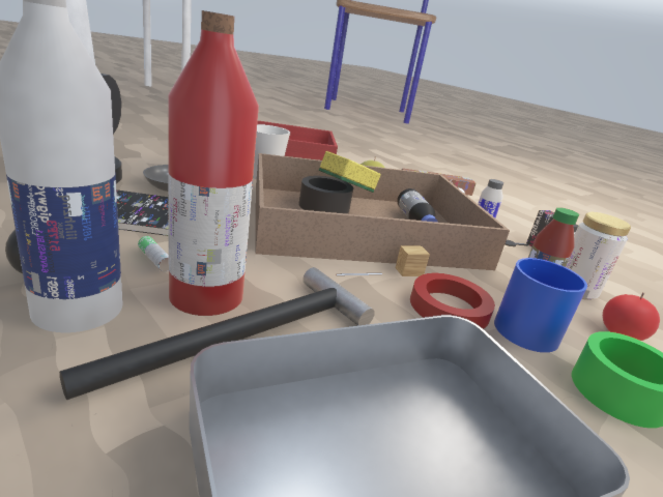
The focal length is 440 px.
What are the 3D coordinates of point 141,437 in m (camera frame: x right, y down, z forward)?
(-0.151, 0.151, 0.350)

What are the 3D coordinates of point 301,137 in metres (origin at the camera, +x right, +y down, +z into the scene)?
(-0.081, -0.304, 1.199)

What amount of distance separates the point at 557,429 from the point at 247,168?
1.239ft

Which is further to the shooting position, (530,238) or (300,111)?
(300,111)

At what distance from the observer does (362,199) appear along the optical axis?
0.958 meters

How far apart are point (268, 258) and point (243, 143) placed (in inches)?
9.75

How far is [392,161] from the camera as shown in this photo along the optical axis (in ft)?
4.397

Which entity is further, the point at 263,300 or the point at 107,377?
the point at 263,300

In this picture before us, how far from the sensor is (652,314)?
57.1 cm

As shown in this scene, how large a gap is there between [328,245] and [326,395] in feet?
0.955

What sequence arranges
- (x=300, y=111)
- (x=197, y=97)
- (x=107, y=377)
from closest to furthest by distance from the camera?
(x=107, y=377) → (x=197, y=97) → (x=300, y=111)

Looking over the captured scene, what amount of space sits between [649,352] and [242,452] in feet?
1.508

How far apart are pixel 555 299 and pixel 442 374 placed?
0.542 ft

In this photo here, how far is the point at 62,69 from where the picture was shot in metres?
0.353

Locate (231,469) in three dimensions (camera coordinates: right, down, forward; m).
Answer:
(-0.076, 0.168, 0.334)

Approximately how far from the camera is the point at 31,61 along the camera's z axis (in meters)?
0.344

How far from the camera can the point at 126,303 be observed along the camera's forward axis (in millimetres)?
502

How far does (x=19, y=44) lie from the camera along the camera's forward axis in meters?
0.345

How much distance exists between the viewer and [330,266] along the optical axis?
66.1 cm

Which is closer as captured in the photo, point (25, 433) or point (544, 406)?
point (25, 433)

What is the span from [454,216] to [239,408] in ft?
2.068

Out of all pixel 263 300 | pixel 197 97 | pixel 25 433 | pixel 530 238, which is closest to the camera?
pixel 25 433

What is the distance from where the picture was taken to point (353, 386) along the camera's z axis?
43.5 cm
